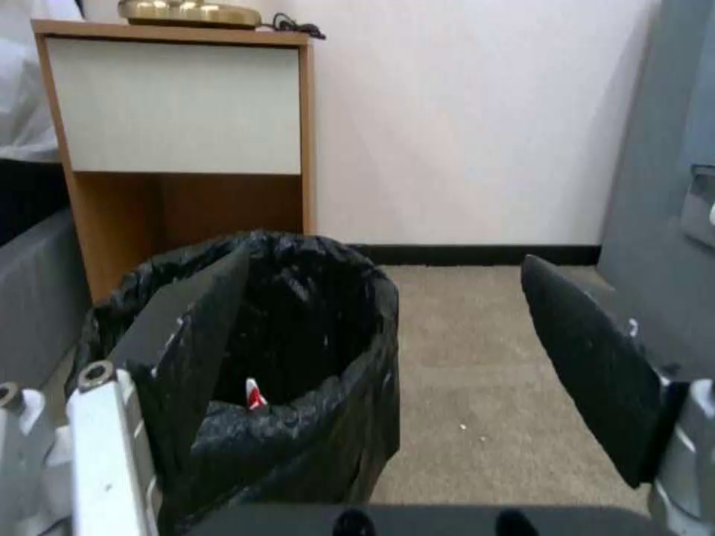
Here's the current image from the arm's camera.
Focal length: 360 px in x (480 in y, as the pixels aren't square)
nearest to cam (the spot at (419,206)|the spot at (80,30)): the spot at (80,30)
the spot at (576,227) z-depth: 1.055 m
the spot at (244,71) distance to camera: 0.555 m
lens-to-spot at (298,89) distance: 0.572 m
